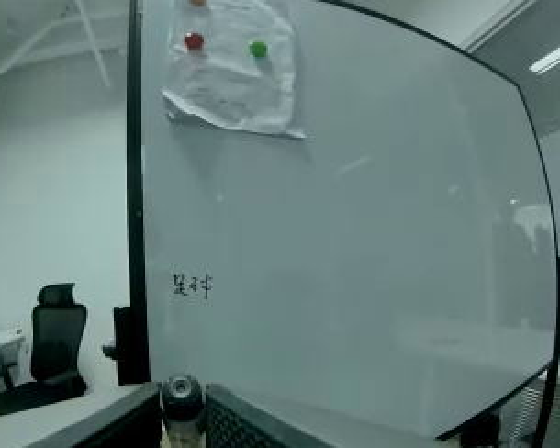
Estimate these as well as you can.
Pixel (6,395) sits 93 cm from the camera.
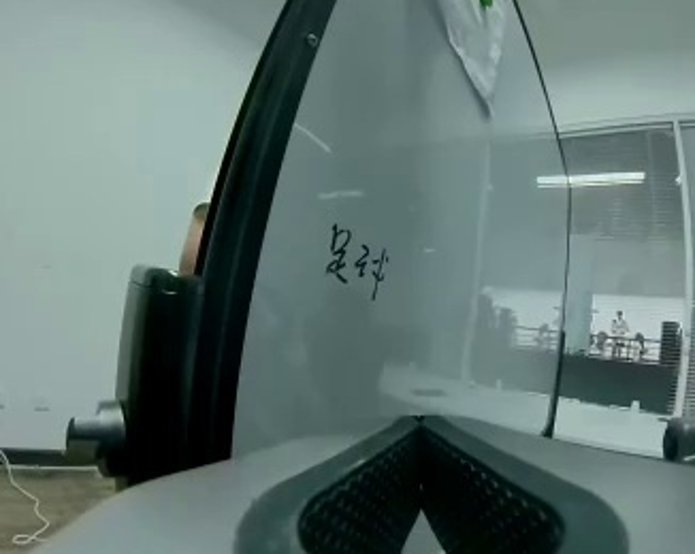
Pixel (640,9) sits 116 cm from the camera.
